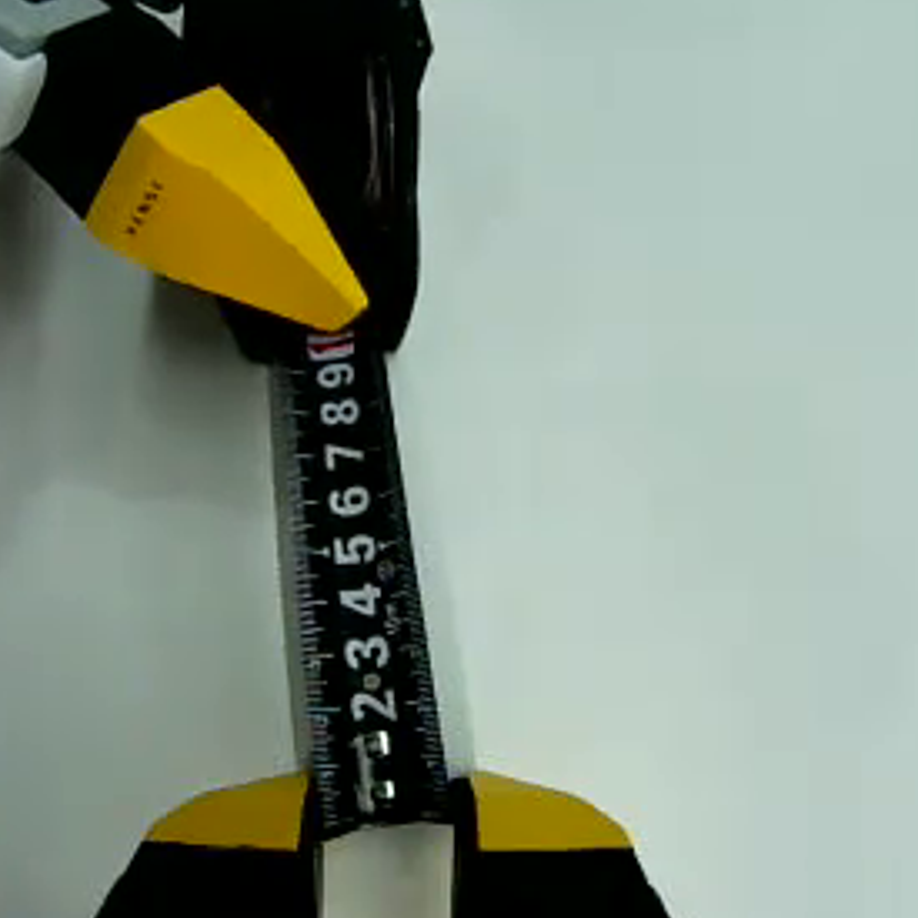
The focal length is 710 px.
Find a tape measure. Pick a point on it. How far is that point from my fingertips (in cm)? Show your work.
Where the fingertips would meet: pixel (410, 749), depth ≈ 12.5 cm
Tape measure: pixel (368, 702), depth ≈ 11.2 cm
Ahead = object depth - fingertip depth = 11.2 - 12.5 = -1.3 cm
Right of the fingertips ≈ -0.7 cm
Down from the fingertips ≈ -1.6 cm
Straight-line distance = √(ahead² + right² + down²) = √((-1.3)² + (-0.7)² + (-1.6)²) = 2.2 cm
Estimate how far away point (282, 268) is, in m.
0.12
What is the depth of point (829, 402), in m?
0.16
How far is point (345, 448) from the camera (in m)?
0.13
